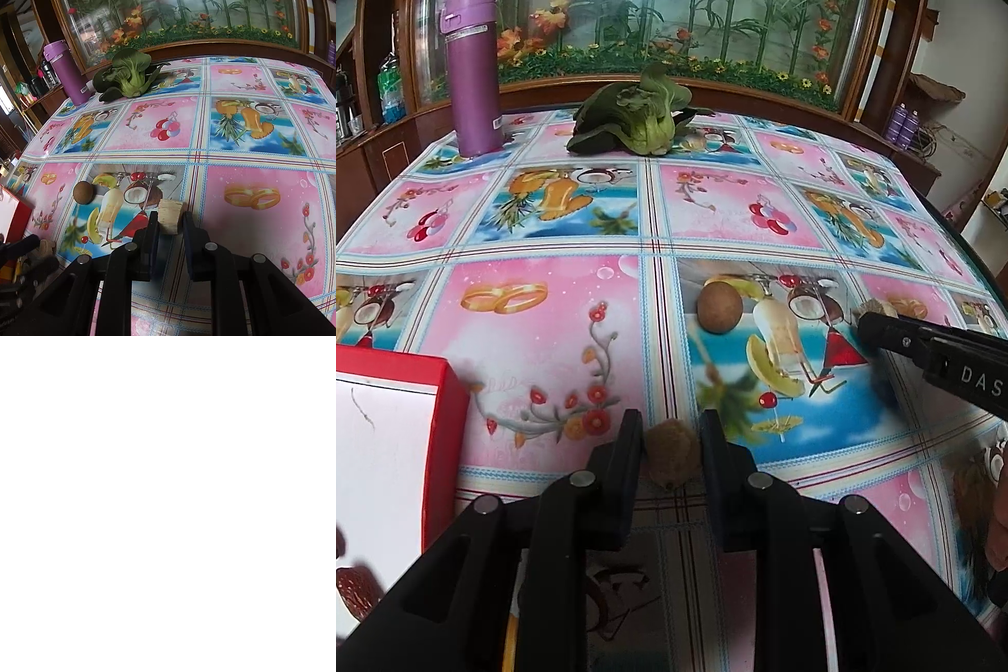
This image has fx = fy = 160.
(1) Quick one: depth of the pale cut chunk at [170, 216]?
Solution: 11.3 centimeters.
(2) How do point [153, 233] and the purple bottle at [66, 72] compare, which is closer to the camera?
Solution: Point [153, 233].
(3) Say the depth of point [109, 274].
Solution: 5.4 centimeters.
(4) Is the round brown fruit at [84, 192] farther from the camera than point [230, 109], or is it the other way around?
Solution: Point [230, 109].
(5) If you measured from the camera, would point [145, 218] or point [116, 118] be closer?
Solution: Point [145, 218].
